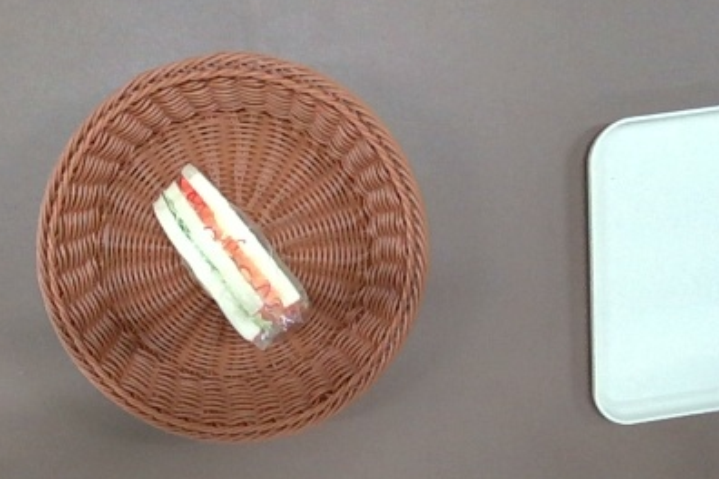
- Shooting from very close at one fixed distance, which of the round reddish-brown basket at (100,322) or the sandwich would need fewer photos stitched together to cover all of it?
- The sandwich
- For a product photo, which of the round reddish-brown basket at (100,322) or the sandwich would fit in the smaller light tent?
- The sandwich
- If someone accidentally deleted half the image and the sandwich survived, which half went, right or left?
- Right
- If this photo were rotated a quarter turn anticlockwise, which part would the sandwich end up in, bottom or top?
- Bottom
